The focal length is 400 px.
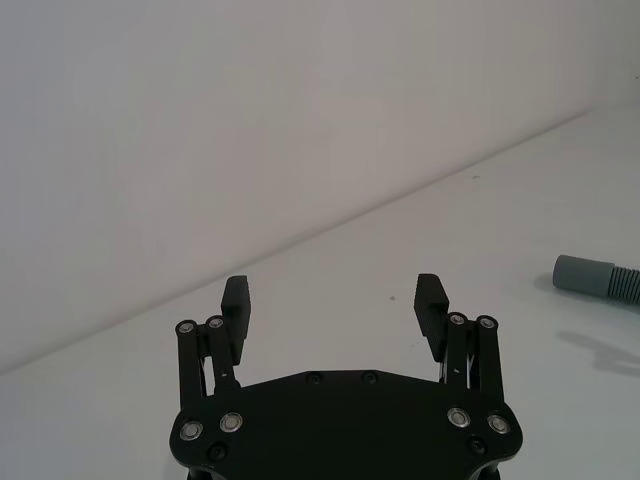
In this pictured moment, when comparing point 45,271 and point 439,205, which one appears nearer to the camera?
point 45,271

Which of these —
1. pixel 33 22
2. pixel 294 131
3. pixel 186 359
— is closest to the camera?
pixel 186 359

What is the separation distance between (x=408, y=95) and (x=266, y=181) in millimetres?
209

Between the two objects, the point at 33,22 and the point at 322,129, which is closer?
the point at 33,22

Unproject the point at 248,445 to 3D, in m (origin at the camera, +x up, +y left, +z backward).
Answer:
(-0.050, 0.017, -0.093)

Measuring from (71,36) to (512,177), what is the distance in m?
0.52

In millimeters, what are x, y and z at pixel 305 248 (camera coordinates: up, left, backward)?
(-18, 20, -479)

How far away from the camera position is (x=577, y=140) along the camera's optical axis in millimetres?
594

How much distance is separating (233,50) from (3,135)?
8.03 inches

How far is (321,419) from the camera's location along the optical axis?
9.9cm

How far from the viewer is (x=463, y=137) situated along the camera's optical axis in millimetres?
563

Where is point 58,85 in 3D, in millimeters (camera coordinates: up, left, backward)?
(118, 208, -309)

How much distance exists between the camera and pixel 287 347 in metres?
0.34

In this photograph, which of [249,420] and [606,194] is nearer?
[249,420]

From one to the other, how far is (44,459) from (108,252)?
172 mm

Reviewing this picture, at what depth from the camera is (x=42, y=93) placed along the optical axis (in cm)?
30.4

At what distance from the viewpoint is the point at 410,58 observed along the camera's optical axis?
0.47 meters

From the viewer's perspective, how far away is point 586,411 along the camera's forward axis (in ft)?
0.82

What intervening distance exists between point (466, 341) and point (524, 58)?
552mm

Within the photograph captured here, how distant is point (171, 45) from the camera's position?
1.133 feet

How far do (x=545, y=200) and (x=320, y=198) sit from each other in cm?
27.1

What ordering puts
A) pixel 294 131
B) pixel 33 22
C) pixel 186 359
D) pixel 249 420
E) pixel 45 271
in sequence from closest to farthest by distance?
pixel 249 420 < pixel 186 359 < pixel 33 22 < pixel 45 271 < pixel 294 131

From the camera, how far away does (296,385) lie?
0.11 m
